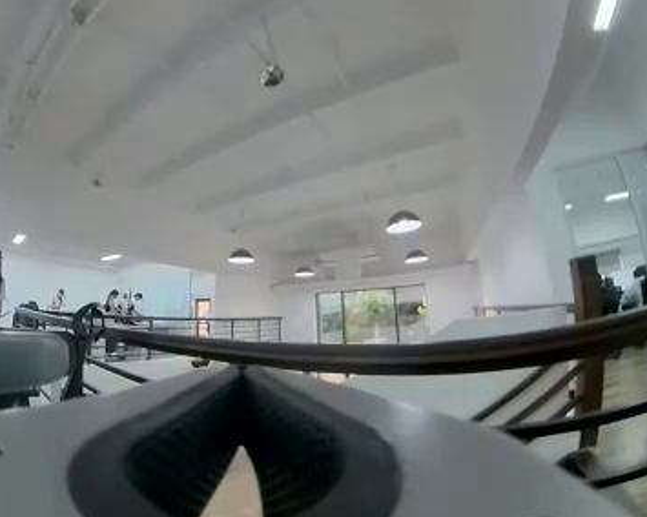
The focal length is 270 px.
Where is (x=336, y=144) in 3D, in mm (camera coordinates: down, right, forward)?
(-1857, 263, 4334)

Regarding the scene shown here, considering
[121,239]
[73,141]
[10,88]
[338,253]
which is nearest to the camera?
[10,88]

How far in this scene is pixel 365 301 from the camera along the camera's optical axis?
759.3 cm

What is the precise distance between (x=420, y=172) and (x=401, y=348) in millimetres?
5156

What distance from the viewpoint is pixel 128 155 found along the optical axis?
145.39 inches

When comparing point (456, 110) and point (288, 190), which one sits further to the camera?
point (288, 190)

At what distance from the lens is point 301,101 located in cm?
330.6

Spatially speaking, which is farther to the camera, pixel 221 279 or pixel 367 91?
pixel 221 279

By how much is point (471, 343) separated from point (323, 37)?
305.8cm

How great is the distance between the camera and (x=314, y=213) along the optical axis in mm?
6491

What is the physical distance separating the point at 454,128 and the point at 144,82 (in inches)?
180.45

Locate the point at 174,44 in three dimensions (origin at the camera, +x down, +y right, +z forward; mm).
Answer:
(-2234, -1429, 2030)

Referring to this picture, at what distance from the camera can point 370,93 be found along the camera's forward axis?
3.298 m

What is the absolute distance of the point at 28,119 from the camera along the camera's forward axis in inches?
74.82

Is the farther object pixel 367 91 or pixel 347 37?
pixel 367 91

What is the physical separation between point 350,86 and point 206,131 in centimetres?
220.3

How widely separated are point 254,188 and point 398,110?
121.96 inches

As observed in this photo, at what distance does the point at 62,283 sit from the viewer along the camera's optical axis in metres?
5.054

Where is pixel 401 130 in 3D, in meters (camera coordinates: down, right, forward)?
(-1.967, 1.297, 4.100)

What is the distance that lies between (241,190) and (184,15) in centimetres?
376.2

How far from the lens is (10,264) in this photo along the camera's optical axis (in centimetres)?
412.1

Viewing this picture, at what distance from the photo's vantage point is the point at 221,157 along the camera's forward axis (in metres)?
4.248

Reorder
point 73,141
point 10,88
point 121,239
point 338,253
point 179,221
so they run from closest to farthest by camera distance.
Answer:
1. point 10,88
2. point 73,141
3. point 121,239
4. point 179,221
5. point 338,253
